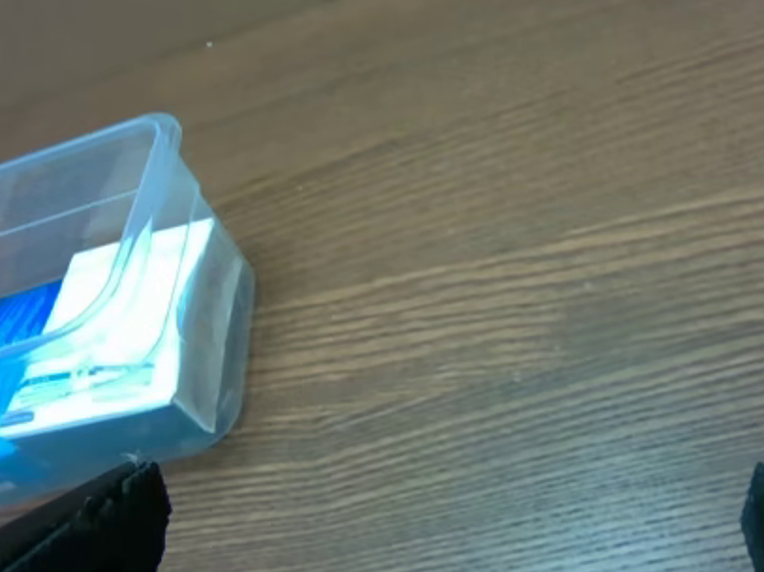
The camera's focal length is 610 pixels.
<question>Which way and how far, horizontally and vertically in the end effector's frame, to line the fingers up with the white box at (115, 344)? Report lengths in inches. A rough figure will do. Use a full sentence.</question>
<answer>To center the white box at (115, 344) on the tool axis, the gripper moves 6 in left and 3 in down.</answer>
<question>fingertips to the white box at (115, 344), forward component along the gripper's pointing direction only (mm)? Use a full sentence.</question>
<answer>Projected onto the approach axis, the distance from the fingertips to the white box at (115, 344) comes to 155 mm.</answer>
